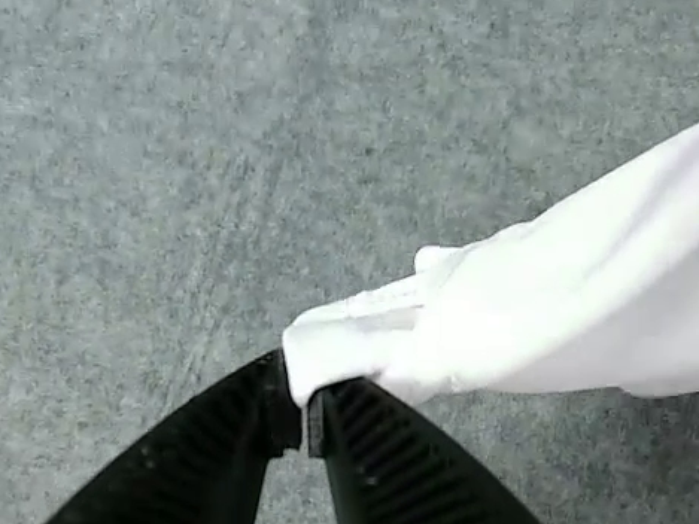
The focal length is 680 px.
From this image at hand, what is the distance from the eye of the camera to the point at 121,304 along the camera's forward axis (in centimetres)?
31.4

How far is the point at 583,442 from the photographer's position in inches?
12.14

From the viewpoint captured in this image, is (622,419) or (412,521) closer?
(412,521)

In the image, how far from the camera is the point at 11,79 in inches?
12.84

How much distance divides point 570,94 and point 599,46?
2.8 centimetres

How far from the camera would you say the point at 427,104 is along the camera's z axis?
32.6 cm

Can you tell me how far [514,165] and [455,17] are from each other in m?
0.078

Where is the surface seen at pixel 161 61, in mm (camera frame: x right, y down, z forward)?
(-91, -97, 327)

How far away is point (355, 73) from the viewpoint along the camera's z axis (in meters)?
0.328

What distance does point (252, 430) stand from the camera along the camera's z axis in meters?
0.109

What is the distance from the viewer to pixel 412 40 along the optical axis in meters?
0.329

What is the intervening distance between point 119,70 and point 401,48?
0.137m

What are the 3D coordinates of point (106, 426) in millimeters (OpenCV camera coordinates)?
(-111, 75, 308)

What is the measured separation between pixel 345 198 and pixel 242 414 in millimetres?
216

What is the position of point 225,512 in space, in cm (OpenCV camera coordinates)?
(-1.7, 3.4, 9.1)

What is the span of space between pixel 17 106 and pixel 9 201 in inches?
1.85

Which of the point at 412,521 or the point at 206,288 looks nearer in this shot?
the point at 412,521

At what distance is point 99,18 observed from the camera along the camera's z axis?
32.9 cm

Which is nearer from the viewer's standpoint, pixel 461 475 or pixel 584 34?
pixel 461 475

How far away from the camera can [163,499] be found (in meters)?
0.091
